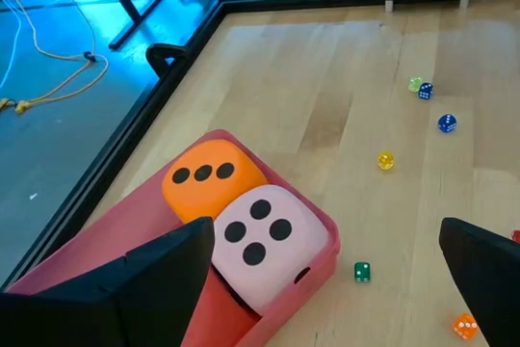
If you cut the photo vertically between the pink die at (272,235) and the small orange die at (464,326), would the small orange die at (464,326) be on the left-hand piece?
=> No.
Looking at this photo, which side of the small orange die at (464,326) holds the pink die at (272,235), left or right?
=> Left.
